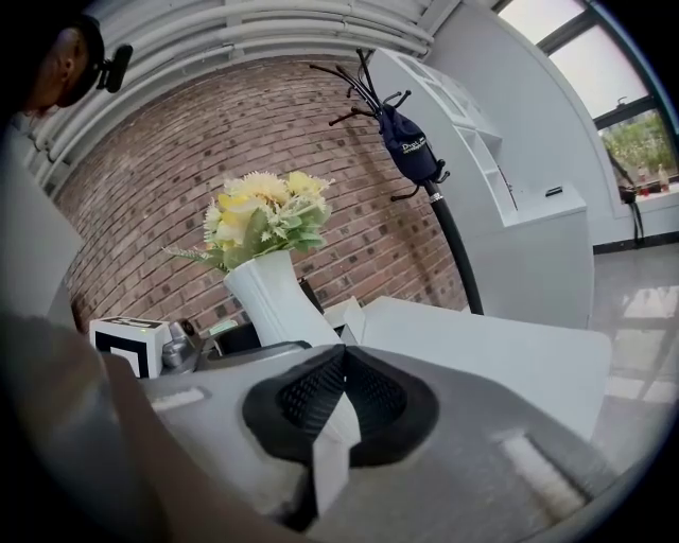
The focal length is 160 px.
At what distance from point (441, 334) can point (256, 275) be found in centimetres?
31.5

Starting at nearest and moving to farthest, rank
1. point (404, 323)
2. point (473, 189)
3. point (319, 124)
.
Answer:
point (404, 323), point (473, 189), point (319, 124)

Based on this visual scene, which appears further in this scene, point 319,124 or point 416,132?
point 319,124

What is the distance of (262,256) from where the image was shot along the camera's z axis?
15.0 cm

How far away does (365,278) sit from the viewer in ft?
2.130

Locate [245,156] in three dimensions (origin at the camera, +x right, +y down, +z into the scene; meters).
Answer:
(-0.407, -0.474, 0.543)

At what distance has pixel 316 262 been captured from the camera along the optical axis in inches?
23.65

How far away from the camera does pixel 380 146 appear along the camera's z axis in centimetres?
72.9

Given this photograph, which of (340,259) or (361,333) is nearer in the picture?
(361,333)

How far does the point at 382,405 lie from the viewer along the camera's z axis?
0.068 metres

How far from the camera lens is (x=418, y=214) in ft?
2.471

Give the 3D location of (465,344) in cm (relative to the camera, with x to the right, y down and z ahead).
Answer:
(19.9, 12.3, 20.7)

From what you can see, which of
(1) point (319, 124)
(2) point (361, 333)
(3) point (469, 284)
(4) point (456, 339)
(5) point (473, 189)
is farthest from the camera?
(1) point (319, 124)

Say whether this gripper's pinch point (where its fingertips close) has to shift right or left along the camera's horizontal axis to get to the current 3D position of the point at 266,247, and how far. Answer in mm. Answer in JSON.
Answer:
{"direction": "left", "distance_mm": 68}

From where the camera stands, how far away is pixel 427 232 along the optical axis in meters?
0.759

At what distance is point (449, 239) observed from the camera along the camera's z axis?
505 mm

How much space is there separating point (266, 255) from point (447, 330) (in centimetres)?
32.3

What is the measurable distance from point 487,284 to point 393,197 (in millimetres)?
723

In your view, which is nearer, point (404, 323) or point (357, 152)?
point (404, 323)

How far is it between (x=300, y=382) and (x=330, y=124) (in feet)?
2.910

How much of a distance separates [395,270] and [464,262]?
11.11 inches

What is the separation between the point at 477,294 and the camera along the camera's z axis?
0.508 meters

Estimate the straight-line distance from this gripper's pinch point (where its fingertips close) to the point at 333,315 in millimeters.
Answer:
322

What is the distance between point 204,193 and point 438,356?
2.868 feet

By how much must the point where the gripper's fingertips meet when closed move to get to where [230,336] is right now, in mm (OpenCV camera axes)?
(-129, 32, 60)

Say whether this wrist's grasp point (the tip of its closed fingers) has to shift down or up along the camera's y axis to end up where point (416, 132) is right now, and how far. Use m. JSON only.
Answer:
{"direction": "up", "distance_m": 0.479}

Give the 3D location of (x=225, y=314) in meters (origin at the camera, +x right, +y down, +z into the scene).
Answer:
(-0.419, 0.169, 0.496)
